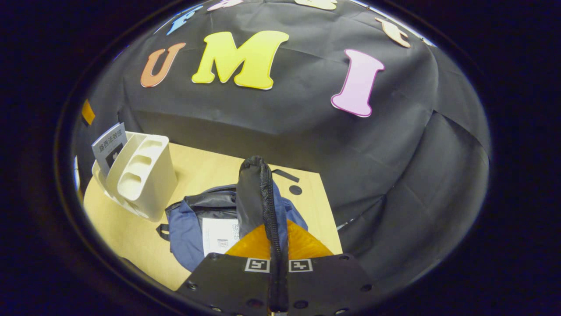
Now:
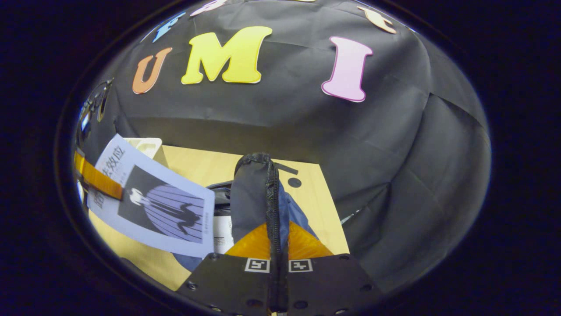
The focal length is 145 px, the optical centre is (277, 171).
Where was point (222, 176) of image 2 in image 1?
[226, 179]
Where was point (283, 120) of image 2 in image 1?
[290, 128]
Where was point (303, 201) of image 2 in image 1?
[303, 208]
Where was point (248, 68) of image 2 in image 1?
[261, 73]
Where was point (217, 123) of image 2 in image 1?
[224, 126]
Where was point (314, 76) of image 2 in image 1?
[325, 88]
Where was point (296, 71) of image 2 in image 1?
[308, 82]
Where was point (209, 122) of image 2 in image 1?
[216, 124]
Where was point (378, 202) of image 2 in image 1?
[372, 213]
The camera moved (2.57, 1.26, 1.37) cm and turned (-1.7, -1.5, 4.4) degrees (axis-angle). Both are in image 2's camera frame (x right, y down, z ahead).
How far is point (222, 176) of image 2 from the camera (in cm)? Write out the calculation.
Same point in image 1: (226, 179)
Lens distortion: small
Corrected for the turn = (226, 179) rotated by (1.7, 1.5, -4.4) degrees = (231, 178)
Disparity in x = 231 - 222 = 9 px, too small to triangulate
Depth by eye ≈ 53.8 cm
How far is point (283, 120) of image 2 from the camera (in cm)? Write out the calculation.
Same point in image 1: (290, 128)
Lens distortion: too large to triangulate
Depth by eye ≈ 50.4 cm
